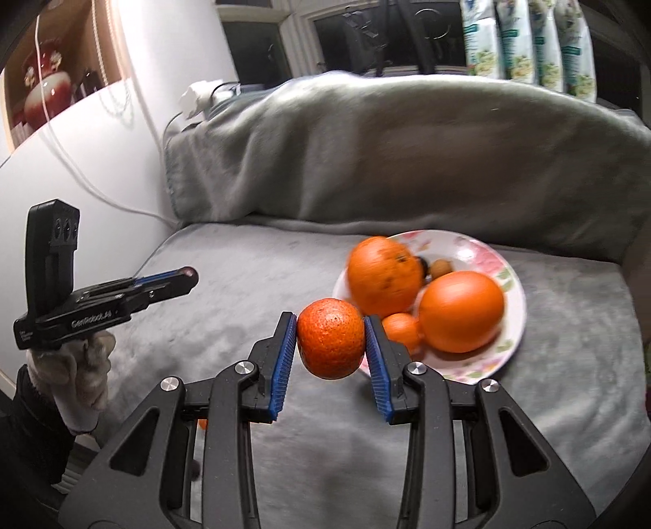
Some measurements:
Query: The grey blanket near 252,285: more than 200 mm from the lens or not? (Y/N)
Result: Y
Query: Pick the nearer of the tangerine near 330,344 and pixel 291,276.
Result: the tangerine near 330,344
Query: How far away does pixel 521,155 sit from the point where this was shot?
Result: 184 mm
